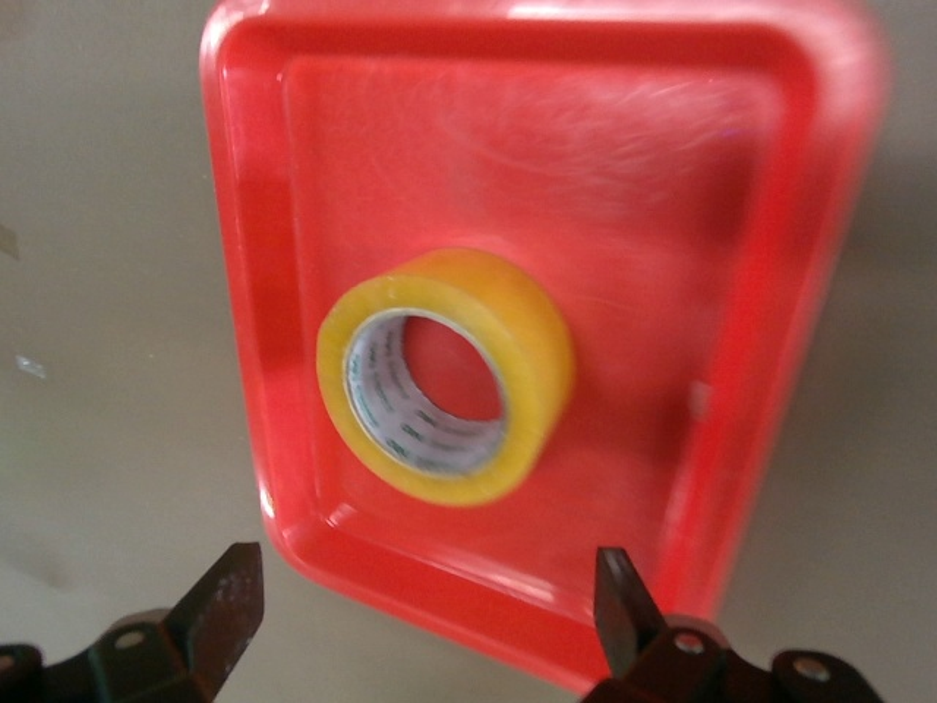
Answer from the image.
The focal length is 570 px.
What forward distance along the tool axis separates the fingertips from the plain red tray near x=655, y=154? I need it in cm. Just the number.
6.7
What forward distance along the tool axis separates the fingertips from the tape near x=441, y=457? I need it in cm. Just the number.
11.2
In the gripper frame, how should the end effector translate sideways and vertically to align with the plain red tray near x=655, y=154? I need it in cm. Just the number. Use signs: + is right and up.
(8.2, 12.9)
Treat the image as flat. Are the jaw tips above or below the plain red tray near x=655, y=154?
below
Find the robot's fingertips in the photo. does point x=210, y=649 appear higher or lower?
lower
